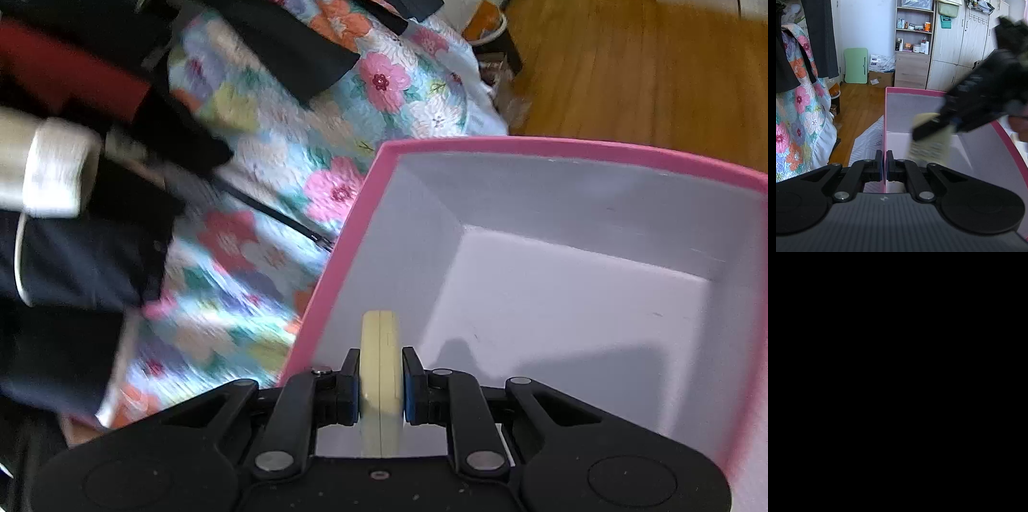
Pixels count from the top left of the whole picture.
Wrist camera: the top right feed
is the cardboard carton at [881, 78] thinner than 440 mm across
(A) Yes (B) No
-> (A) Yes
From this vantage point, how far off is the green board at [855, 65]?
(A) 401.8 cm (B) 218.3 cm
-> (B) 218.3 cm
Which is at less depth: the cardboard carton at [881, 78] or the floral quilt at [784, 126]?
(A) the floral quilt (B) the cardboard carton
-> (A) the floral quilt
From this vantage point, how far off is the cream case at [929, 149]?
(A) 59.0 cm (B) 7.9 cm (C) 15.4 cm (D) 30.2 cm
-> (C) 15.4 cm
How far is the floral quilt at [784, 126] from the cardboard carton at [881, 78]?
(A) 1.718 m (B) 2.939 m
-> (A) 1.718 m
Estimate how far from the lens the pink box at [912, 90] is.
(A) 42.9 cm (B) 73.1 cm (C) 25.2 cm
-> (C) 25.2 cm
